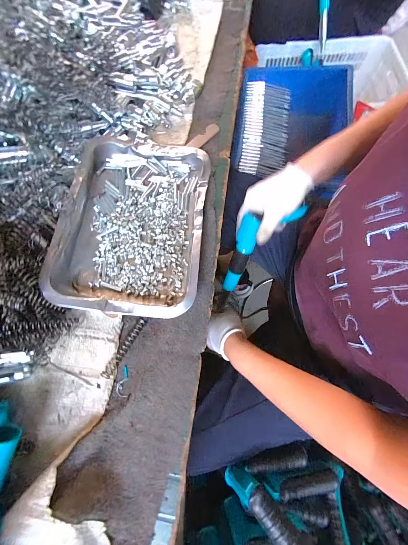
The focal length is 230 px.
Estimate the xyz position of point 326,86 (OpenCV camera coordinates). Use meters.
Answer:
(0.358, -0.545, 0.671)

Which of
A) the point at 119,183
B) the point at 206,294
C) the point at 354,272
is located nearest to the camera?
the point at 354,272

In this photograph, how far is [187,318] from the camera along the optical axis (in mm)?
291

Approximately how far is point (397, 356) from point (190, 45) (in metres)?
0.596

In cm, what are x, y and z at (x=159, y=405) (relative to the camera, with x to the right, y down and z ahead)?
(-5.1, 15.3, 26.4)

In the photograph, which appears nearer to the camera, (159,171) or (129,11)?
(159,171)

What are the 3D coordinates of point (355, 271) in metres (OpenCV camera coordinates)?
(0.150, -0.001, 0.226)

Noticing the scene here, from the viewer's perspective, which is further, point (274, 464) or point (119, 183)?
point (274, 464)

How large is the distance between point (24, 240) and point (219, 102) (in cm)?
37.7

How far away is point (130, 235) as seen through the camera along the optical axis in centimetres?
32.3

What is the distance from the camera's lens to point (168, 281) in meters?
0.301

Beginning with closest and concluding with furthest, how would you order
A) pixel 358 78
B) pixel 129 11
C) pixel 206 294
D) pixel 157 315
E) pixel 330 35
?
pixel 157 315, pixel 206 294, pixel 129 11, pixel 330 35, pixel 358 78

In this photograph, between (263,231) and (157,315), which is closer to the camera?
(157,315)

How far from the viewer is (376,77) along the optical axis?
2.959ft

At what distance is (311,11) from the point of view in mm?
828

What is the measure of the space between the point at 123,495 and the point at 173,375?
0.123m

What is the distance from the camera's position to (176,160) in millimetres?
357

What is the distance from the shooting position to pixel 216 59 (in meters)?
0.425

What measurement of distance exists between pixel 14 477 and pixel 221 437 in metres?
0.260

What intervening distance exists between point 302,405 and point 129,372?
0.220 m

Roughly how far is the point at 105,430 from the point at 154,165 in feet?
1.175

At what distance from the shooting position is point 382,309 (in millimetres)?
197

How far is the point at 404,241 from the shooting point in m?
0.197
